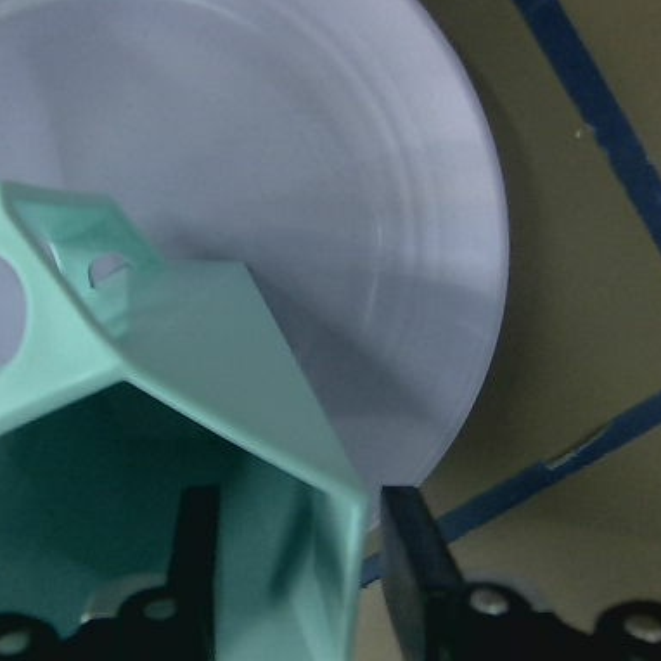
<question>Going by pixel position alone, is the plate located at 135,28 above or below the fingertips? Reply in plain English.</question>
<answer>In the image, the plate located at 135,28 is above the fingertips.</answer>
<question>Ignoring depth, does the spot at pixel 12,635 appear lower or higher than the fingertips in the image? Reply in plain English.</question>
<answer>In the image, the spot at pixel 12,635 appears lower than the fingertips.</answer>
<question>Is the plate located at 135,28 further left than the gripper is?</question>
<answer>Yes</answer>
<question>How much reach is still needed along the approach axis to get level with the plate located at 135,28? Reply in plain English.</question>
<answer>Approx. 62 millimeters.</answer>
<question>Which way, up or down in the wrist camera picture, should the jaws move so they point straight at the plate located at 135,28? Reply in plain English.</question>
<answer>Up.</answer>
